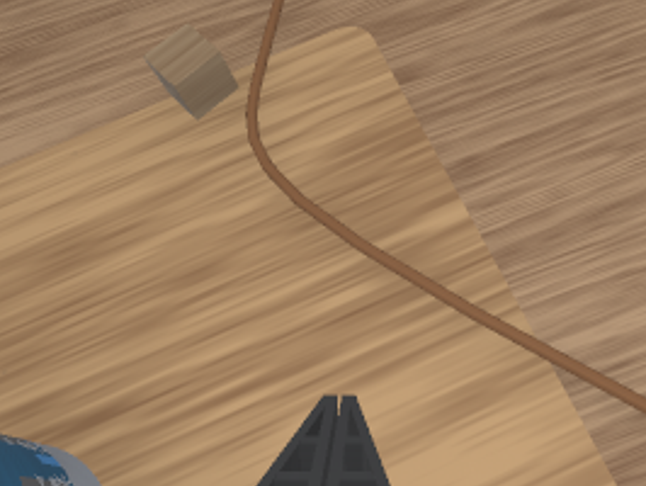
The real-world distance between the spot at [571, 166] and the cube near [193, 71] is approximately 0.126 meters.
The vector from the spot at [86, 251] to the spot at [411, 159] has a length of 0.110 meters.
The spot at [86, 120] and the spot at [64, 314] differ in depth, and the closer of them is the spot at [64, 314].
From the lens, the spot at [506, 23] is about 0.227 meters away.
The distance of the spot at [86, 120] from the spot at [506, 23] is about 0.155 meters.
